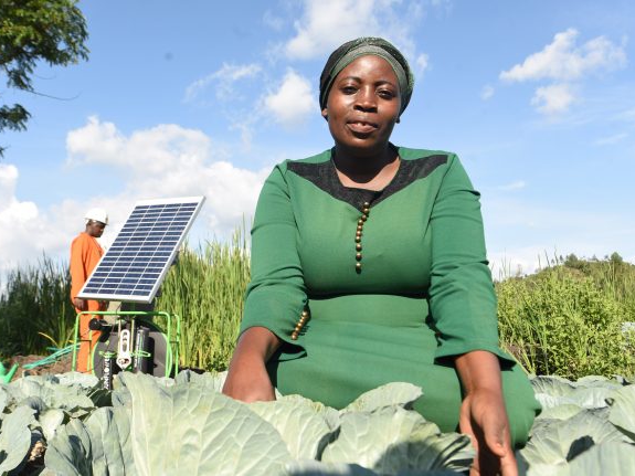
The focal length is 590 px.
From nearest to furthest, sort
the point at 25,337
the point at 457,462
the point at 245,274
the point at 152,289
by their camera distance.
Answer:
the point at 457,462, the point at 152,289, the point at 245,274, the point at 25,337

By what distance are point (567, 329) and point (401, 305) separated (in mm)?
3800

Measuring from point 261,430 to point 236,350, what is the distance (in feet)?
2.16

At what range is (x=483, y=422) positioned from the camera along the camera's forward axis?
1.15m

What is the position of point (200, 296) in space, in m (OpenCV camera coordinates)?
(-1.43, 0.71, 7.12)

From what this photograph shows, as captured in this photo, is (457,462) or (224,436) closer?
(224,436)

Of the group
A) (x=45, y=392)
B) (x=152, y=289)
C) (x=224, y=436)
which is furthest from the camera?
(x=152, y=289)

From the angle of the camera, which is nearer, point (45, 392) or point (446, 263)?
point (446, 263)

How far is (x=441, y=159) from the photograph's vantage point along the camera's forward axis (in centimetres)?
184

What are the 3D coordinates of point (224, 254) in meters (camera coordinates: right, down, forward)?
(-1.16, 0.21, 7.28)

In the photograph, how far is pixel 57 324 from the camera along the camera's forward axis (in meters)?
8.52

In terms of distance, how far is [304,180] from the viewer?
72.7 inches

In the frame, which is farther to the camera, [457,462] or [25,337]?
[25,337]

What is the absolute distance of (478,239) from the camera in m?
1.62

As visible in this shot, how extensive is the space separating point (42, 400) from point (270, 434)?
1455mm

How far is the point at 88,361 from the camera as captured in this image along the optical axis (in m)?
5.71

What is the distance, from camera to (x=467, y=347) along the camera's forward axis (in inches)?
53.7

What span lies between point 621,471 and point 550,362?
517cm

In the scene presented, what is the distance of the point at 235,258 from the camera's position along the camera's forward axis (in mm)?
7202

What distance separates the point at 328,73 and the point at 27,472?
1.59m

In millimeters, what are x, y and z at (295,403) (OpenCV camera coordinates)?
(-33, 242, 862)

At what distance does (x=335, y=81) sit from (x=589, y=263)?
18.7m

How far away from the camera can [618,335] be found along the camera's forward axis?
4948mm
